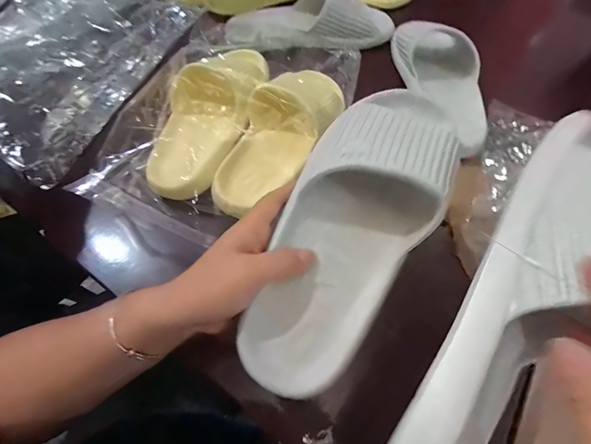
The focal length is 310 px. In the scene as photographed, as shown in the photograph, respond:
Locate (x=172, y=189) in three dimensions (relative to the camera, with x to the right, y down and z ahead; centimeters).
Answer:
(-13.6, -3.6, 34.7)

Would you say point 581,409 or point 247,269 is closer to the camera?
point 581,409

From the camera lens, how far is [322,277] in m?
0.24

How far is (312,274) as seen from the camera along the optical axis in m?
0.23

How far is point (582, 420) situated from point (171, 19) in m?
0.64

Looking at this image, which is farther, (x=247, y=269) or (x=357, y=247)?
(x=357, y=247)

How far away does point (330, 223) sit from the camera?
24.9 centimetres

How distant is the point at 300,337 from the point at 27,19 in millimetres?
694

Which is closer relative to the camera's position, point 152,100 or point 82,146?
point 152,100

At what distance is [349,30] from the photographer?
46.3cm

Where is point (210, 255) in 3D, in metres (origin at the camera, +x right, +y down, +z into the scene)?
(-0.060, 0.024, 0.222)

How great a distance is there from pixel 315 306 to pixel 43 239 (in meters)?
0.34

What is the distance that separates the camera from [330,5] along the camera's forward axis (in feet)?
1.47

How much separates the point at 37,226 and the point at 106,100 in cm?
19.3

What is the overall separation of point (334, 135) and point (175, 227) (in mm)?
168

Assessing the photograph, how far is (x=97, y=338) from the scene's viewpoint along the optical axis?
237 millimetres

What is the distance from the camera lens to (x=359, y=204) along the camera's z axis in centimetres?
25.2

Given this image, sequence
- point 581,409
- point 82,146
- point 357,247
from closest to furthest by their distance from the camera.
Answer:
point 581,409 < point 357,247 < point 82,146

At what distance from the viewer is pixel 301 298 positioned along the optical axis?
231 mm

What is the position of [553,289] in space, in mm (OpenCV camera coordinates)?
(126, 33, 154)

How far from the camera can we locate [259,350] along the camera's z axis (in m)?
0.22

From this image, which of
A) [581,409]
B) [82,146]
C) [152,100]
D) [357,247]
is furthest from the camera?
[82,146]

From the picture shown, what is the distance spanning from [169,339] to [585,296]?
24.5 centimetres
